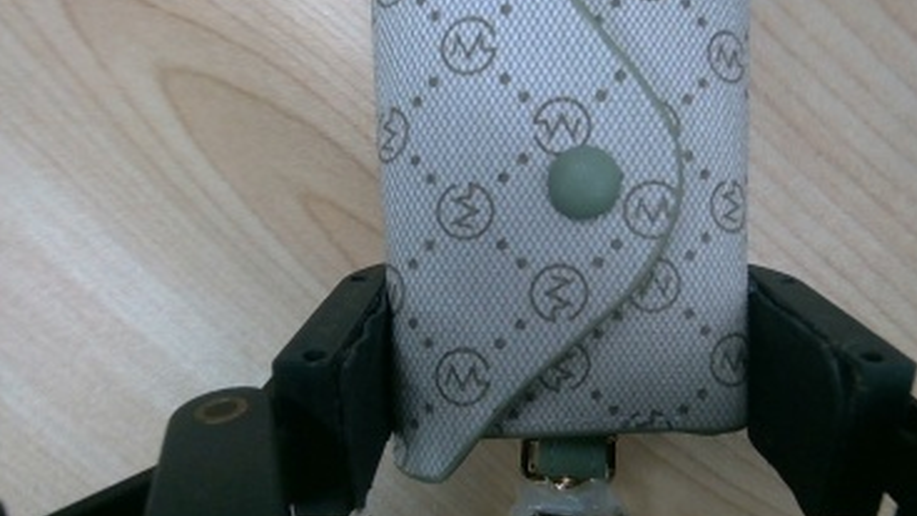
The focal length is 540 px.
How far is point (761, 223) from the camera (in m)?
0.12
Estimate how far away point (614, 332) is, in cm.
7.4
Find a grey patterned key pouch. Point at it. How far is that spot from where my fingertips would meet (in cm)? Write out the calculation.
Where the fingertips would meet: at (562, 305), depth ≈ 11.2 cm
Grey patterned key pouch: at (566, 153), depth ≈ 7.0 cm
Ahead = object depth − fingertip depth = 7.0 − 11.2 = -4.2 cm
Right of the fingertips ≈ -0.3 cm
Down from the fingertips ≈ -2.3 cm
Total distance = √(ahead² + right² + down²) = √((-4.2)² + (-0.3)² + (-2.3)²) = 4.8 cm
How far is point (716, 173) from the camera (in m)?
0.07
